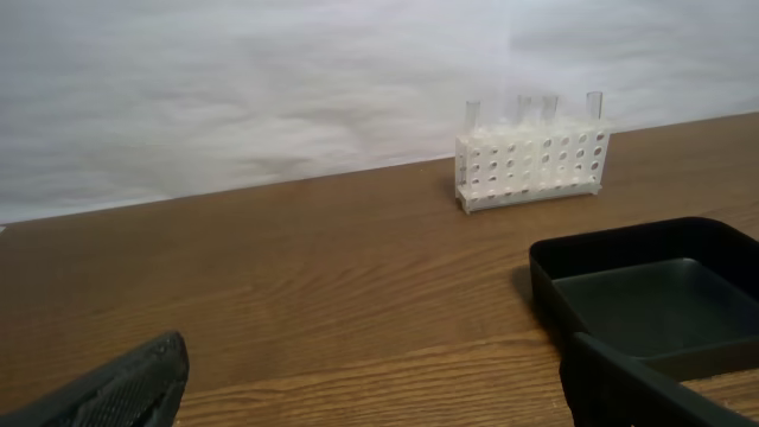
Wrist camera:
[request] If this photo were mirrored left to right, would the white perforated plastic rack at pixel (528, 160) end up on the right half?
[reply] No.
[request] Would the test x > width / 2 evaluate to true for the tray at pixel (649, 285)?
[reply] Yes.
